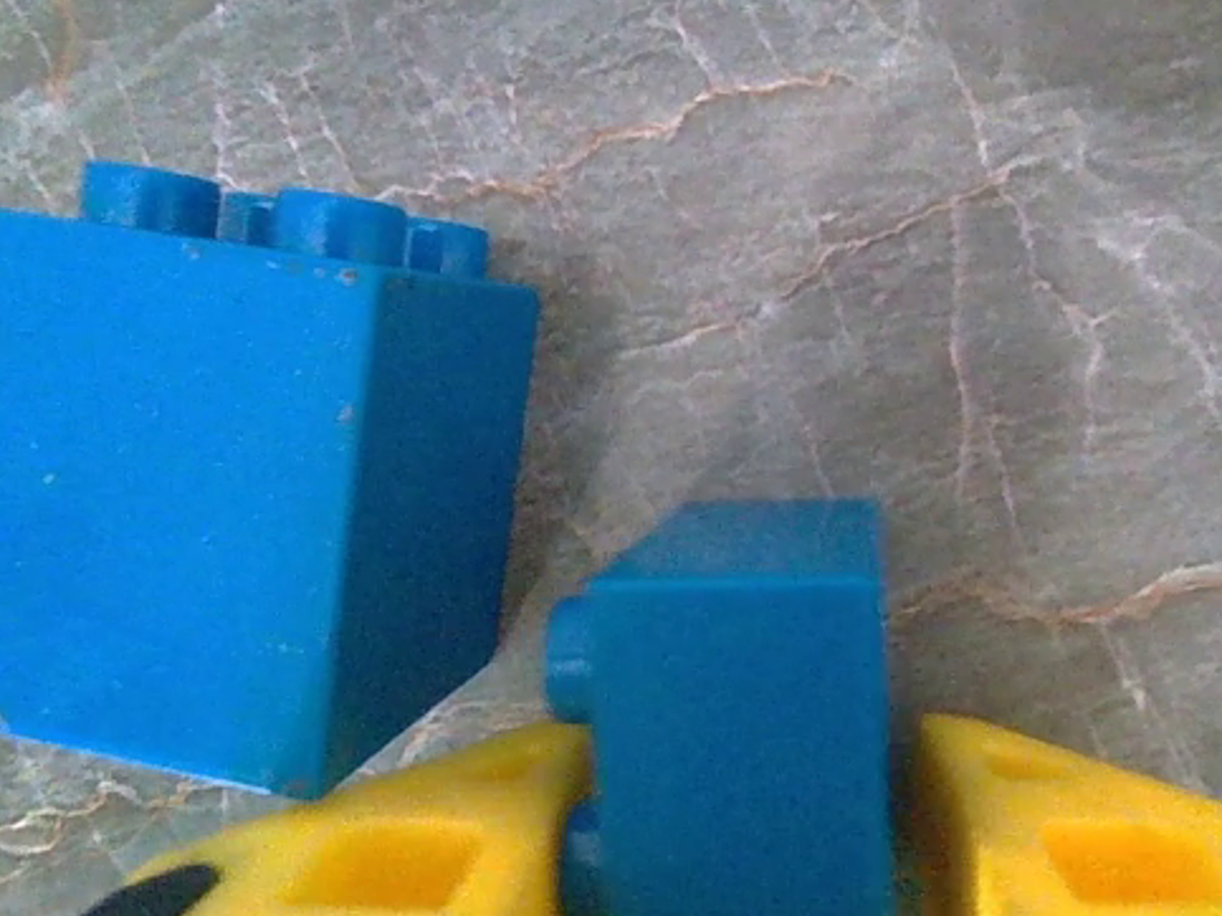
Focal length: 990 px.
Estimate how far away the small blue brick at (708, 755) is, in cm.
7.0
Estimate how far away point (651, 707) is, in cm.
6.8
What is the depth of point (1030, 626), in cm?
9.2
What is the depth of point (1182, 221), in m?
0.088
